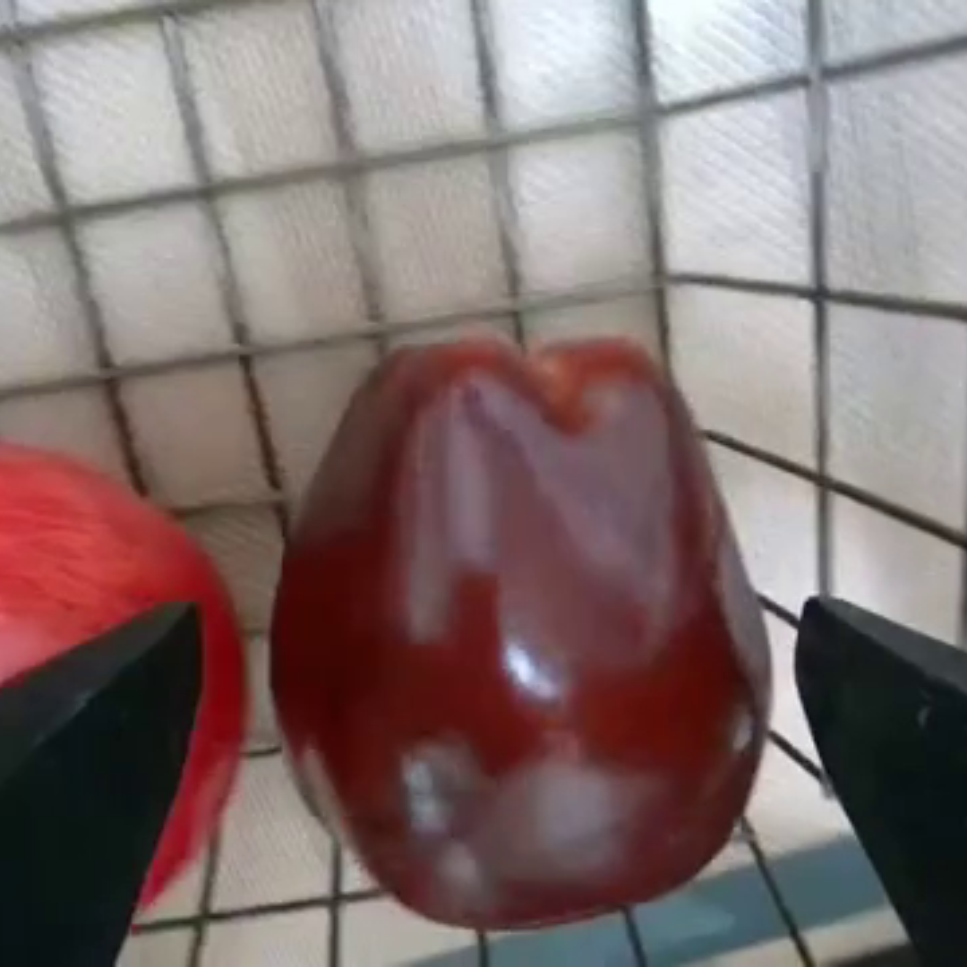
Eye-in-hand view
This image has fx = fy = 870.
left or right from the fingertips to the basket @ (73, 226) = left
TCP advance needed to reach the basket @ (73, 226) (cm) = 6.6
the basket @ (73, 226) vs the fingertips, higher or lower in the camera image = higher
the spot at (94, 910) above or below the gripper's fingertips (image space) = below
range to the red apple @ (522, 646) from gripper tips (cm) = 0.9
